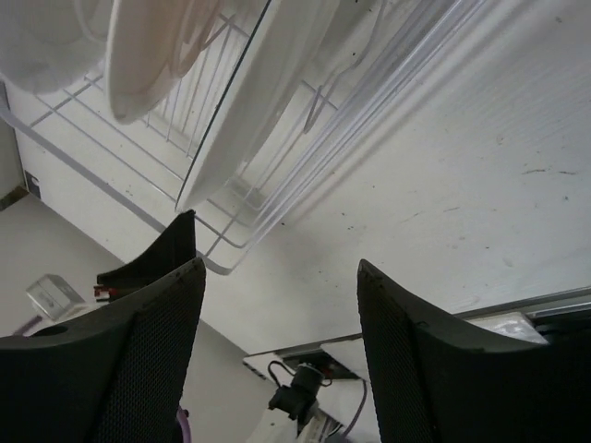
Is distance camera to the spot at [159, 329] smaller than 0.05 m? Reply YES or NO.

NO

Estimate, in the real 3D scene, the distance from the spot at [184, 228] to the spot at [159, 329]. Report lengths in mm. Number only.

326

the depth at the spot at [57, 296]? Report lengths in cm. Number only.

34.6

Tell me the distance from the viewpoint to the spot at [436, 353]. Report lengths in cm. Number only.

6.6

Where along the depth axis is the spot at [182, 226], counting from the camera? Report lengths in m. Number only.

0.411

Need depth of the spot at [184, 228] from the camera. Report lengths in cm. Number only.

41.1

